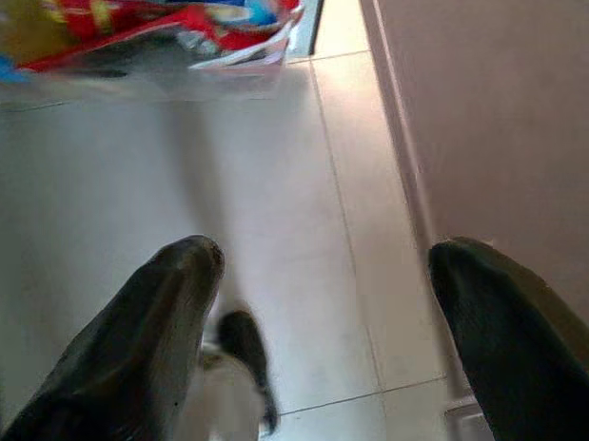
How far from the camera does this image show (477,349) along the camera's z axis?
0.080 m

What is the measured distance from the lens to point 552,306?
66 mm

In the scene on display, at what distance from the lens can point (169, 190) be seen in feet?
2.129

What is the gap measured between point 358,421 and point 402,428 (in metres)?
0.077

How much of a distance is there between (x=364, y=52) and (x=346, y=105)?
10.3 cm

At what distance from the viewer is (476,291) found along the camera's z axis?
0.261 feet

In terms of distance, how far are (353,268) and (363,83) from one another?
33.2cm

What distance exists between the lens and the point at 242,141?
0.662m

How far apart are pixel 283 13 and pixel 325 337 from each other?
0.497 meters

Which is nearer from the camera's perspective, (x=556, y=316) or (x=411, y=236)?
(x=556, y=316)

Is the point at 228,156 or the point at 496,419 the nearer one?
the point at 496,419

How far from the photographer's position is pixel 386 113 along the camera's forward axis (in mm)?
689

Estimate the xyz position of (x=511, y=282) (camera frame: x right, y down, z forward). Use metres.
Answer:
(0.040, 0.012, 0.071)

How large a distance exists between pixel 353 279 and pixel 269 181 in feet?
0.735

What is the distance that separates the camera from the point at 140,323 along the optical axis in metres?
0.063

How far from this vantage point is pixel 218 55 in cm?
39.8

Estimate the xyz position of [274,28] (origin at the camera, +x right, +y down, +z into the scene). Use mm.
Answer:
(-20, -189, 375)

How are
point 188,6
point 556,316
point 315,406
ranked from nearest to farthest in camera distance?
1. point 556,316
2. point 188,6
3. point 315,406

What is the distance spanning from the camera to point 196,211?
651mm

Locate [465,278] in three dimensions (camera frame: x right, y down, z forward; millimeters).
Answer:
(37, 13, 84)

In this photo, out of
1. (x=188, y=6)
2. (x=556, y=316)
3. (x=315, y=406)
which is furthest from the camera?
(x=315, y=406)

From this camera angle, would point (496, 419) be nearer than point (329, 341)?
Yes

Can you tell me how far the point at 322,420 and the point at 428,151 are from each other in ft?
1.647
